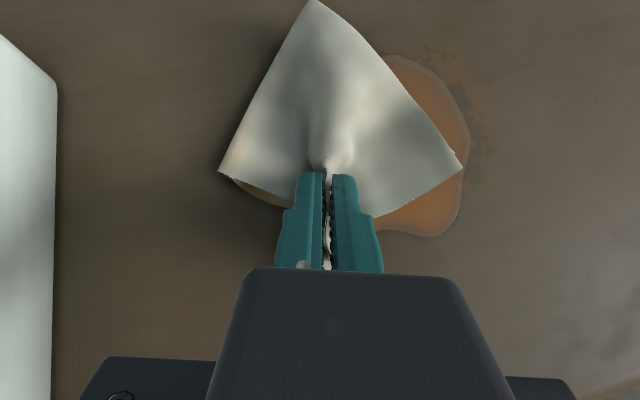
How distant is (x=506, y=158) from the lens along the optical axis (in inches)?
7.18

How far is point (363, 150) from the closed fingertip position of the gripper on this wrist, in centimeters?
2.8

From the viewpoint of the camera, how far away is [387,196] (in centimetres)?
17.3

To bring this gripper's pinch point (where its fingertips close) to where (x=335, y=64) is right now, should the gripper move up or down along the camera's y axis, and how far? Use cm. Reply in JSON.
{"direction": "up", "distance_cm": 5.7}

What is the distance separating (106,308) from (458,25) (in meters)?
0.230

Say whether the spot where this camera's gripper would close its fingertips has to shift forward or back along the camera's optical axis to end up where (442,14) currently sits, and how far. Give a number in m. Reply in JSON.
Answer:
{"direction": "forward", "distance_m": 0.026}

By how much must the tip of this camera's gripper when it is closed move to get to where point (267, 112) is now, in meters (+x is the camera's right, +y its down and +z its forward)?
(-0.029, -0.039, 0.009)

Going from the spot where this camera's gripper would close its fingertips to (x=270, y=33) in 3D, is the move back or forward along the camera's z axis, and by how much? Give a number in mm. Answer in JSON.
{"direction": "forward", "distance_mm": 20}

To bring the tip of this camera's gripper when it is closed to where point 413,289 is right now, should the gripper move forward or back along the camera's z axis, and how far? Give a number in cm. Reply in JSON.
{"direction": "back", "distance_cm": 12.1}

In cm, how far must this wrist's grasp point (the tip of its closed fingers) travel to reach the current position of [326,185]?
1.1

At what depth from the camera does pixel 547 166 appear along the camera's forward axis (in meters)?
0.182

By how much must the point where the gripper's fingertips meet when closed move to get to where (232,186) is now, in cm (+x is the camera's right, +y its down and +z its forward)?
(-4.6, -0.1, 0.6)

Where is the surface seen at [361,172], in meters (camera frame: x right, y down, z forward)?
(0.021, -0.014, 0.176)

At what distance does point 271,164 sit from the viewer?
17.3 cm

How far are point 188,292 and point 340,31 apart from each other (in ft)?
0.465

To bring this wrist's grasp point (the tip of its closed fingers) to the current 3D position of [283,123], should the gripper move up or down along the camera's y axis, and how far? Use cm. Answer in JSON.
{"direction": "up", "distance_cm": 3.3}

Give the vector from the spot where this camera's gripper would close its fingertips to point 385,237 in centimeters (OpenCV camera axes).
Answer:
(2.9, 2.4, 0.5)

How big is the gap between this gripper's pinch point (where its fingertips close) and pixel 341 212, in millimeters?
38

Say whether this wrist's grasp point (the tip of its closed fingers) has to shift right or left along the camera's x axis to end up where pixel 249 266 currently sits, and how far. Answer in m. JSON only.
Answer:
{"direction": "left", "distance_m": 0.036}

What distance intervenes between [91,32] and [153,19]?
0.032 m
